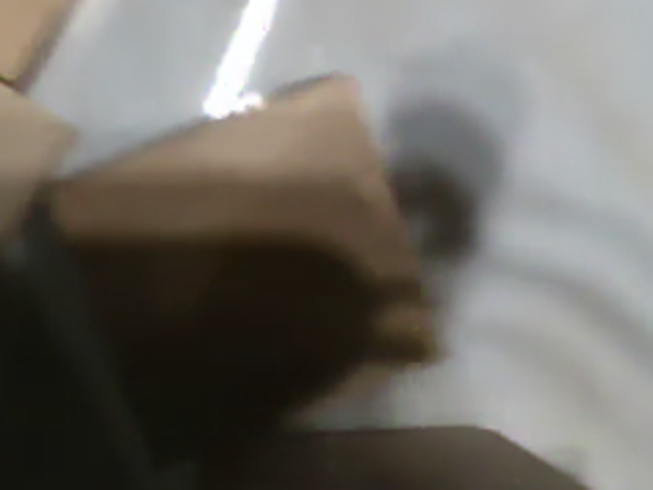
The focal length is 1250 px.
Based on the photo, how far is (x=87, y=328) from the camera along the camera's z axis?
0.772 ft

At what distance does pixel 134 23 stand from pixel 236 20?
0.019 meters

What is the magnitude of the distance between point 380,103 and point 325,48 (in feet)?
0.050

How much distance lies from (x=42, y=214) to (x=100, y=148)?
0.67 inches

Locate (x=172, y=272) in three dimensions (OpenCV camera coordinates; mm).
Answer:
(-23, 4, 190)

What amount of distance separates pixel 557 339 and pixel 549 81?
50mm

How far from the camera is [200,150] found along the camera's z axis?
190 millimetres

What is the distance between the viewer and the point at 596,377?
25.7cm

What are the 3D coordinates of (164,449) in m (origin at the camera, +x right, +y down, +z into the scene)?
(-0.025, 0.032, 0.192)

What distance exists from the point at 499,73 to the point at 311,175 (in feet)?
0.226

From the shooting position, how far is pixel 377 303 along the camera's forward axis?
19.7cm

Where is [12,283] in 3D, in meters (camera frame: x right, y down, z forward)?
(-0.059, 0.007, 0.232)

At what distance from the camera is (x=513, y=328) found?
0.829 ft

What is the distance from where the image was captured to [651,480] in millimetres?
260

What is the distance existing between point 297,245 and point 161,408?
3.3 centimetres

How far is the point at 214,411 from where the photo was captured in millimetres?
193

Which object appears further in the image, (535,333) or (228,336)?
(535,333)

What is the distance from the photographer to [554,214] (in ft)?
0.828

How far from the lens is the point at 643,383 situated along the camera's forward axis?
25.9 centimetres
